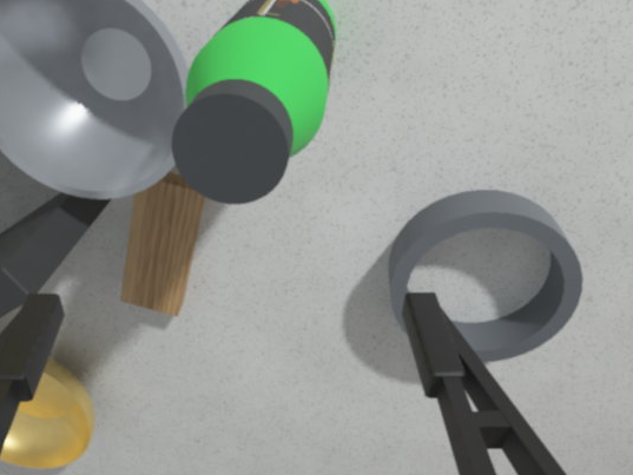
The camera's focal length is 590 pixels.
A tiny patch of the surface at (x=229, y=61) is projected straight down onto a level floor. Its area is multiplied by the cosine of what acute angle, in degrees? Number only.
72
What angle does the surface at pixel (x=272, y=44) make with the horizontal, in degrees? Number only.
71
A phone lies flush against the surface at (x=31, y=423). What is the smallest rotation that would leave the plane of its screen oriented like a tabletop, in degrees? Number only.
33
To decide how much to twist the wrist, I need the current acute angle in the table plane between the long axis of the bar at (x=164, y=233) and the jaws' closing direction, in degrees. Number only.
77
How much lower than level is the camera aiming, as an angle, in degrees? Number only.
59
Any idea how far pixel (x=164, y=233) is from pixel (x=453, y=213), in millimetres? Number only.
149
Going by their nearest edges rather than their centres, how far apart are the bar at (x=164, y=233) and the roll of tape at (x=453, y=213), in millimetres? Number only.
104
